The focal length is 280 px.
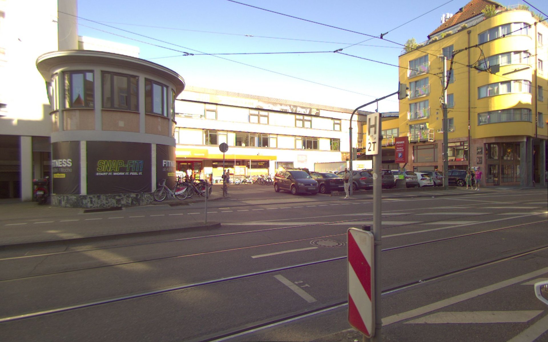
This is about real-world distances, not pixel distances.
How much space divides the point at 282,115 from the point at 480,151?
2343 centimetres

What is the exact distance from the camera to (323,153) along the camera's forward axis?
42.2m

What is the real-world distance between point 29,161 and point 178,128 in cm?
1740

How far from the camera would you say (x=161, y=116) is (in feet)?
48.1

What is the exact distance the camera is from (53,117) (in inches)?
514

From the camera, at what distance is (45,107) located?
50.7 feet

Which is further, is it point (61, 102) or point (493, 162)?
point (493, 162)

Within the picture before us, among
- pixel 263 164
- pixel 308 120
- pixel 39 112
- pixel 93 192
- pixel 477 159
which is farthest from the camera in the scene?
pixel 308 120

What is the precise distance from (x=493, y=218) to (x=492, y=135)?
2633 cm

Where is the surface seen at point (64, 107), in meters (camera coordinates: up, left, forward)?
(2.86, 9.57, 12.68)

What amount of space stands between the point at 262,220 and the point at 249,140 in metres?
30.6

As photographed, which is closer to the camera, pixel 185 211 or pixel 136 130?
pixel 185 211

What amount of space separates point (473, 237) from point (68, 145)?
1535cm

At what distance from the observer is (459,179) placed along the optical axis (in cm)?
2962

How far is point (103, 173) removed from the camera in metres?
12.8

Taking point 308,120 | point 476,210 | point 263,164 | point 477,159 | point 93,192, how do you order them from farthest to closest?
point 308,120, point 263,164, point 477,159, point 93,192, point 476,210

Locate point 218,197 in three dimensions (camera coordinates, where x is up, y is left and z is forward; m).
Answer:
(-1.30, 3.08, 15.15)

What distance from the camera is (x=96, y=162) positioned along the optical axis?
1269cm

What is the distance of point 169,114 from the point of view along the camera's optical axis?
1529cm

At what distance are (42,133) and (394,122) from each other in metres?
39.2

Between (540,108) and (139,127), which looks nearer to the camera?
(139,127)

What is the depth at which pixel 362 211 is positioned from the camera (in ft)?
34.6

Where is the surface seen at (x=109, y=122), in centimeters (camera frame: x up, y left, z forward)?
(221, 761, 1286)
